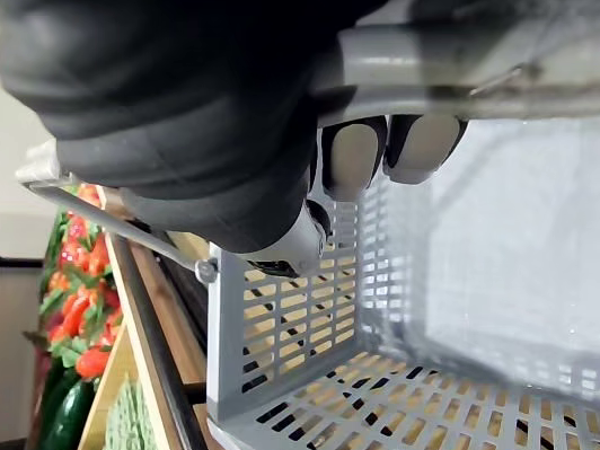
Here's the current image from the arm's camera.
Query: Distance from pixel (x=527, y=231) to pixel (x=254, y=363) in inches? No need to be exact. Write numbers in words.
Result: ten inches
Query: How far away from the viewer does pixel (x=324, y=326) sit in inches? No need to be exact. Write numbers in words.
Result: thirteen inches
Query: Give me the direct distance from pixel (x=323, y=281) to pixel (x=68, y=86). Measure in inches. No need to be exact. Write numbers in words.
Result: thirteen inches
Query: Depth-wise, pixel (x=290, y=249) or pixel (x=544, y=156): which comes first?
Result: pixel (x=290, y=249)
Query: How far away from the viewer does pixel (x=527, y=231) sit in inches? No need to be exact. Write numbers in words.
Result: twelve inches
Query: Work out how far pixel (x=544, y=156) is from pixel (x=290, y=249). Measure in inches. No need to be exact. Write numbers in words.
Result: eleven inches
